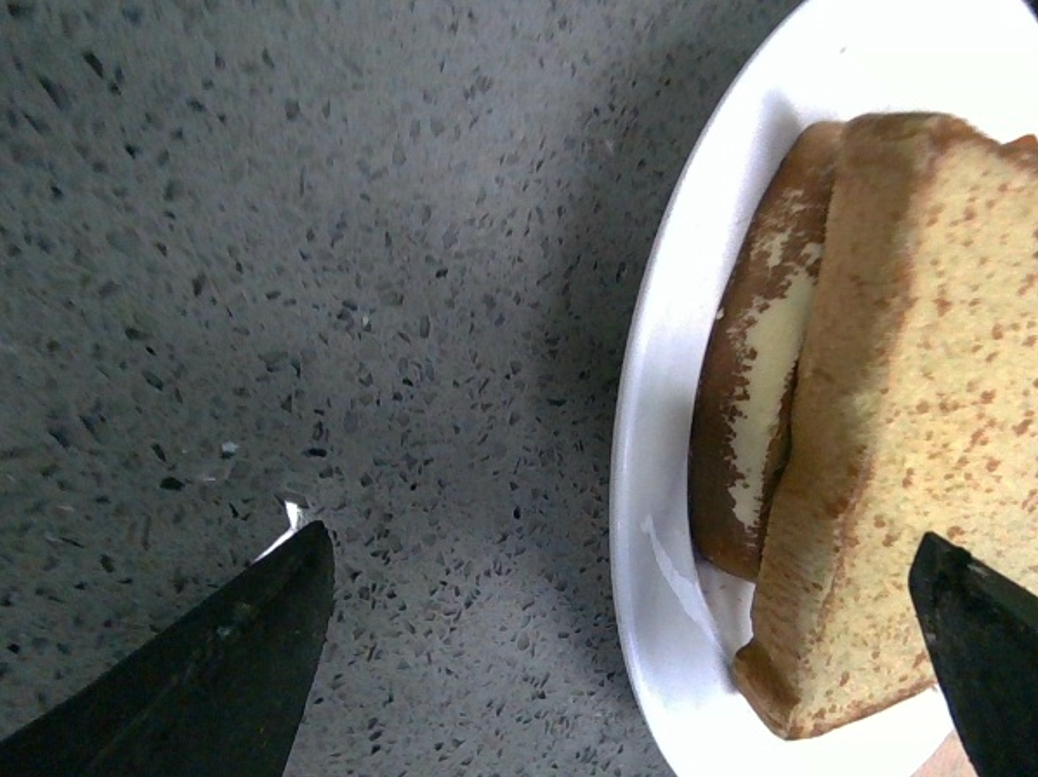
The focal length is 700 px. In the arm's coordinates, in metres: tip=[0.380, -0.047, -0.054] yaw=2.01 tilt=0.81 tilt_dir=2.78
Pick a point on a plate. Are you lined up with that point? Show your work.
Plate: at (842, 59)
Spot straight below the gripper: (503, 525)
Error right in the picture ≈ 0.048 m
Error up in the picture ≈ 0.087 m
Picture right, in the arm's axes = (cos(yaw), sin(yaw)) = (cos(2.01), sin(2.01)) = (-0.425, 0.905)
Picture up, in the arm's axes = (-sin(yaw), cos(yaw)) = (-0.905, -0.425)
Move = error right × picture right + error up × picture up = 0.048 × (-0.425, 0.905) + 0.087 × (-0.905, -0.425) = (-0.099, 0.006) m
Target = tip + move = (0.380, -0.047) + (-0.099, 0.006) = (0.281, -0.041) m
Distance to move = √((-0.099)² + 0.006²) = 0.099 m
Lined up (within 0.02 m)? 0.099 ≥ 0.02, so no
